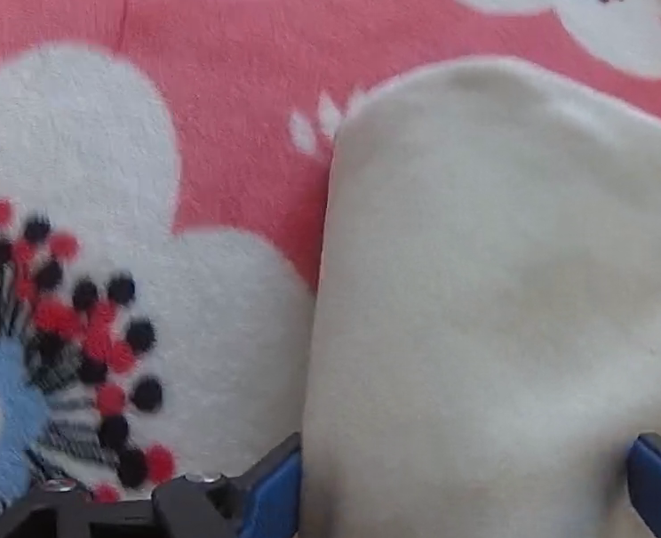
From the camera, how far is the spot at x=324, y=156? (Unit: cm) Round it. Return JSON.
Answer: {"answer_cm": 25}
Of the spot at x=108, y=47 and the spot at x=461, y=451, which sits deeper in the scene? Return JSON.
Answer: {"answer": "spot at x=108, y=47"}
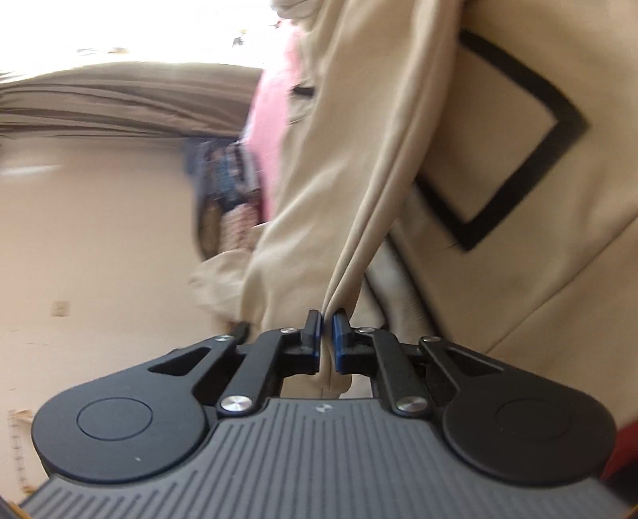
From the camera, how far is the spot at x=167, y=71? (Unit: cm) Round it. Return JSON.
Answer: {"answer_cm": 128}
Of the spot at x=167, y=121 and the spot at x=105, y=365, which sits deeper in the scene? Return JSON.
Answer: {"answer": "spot at x=167, y=121"}
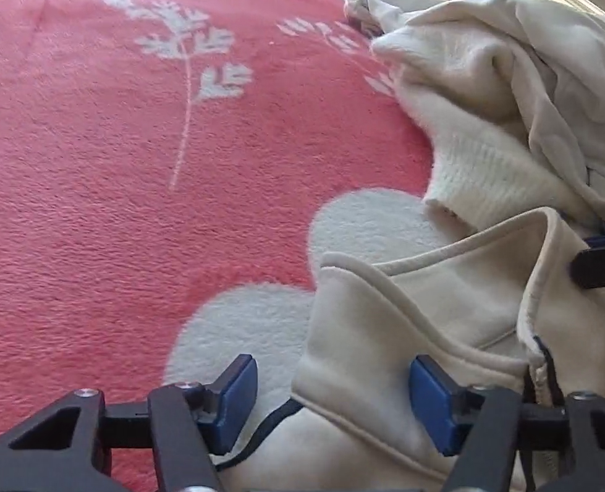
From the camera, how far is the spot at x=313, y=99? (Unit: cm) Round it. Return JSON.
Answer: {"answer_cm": 29}
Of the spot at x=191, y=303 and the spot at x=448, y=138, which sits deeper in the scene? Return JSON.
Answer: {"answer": "spot at x=448, y=138"}
